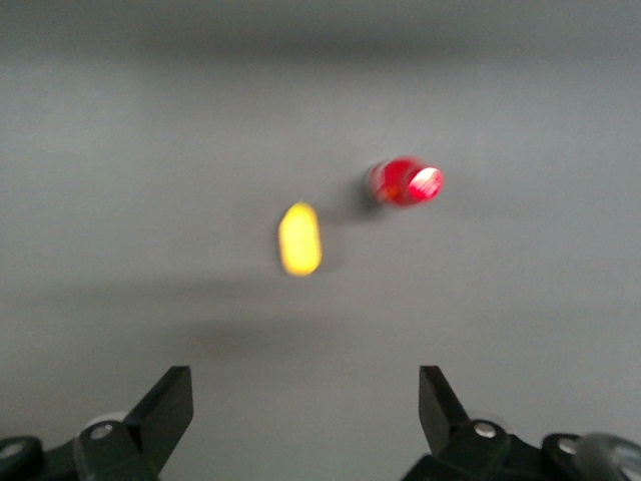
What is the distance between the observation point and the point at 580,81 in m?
0.48

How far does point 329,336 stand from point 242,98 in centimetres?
32.0

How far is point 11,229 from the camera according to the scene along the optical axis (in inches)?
18.48

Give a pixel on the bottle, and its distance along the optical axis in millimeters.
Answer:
[407,181], 337 millimeters

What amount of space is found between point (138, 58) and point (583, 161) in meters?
0.57

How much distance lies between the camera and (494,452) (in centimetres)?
8.6

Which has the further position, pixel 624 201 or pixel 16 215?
pixel 624 201

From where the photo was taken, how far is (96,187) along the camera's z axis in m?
0.47

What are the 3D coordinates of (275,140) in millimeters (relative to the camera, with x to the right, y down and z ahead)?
(-60, -123, 472)

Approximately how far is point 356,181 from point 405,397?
0.30m

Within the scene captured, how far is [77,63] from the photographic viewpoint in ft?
1.46

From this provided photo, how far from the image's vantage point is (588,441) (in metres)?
0.09

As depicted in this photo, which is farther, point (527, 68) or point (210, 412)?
point (210, 412)

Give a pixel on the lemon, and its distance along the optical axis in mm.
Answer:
(300,237), 450 mm

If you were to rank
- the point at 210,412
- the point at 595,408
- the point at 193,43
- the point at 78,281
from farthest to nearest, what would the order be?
the point at 595,408 → the point at 210,412 → the point at 78,281 → the point at 193,43

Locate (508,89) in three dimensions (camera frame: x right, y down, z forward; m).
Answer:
(0.228, -0.188, 0.476)

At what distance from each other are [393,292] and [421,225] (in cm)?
9.4

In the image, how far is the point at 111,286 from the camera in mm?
488

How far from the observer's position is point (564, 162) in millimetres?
495
